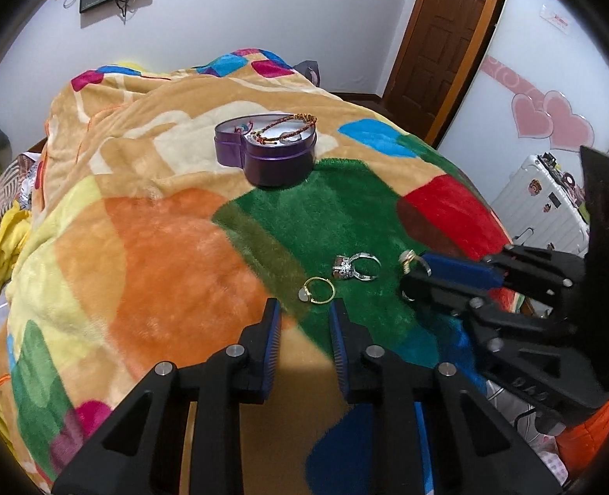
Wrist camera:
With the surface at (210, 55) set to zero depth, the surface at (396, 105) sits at 77.1 cm.
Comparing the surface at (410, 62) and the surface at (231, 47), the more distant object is the surface at (410, 62).
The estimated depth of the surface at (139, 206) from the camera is 14.3 cm.
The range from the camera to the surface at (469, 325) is 8.9 cm.
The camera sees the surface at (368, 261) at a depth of 15.5 cm.
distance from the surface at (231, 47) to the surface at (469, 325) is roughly 159.9 cm
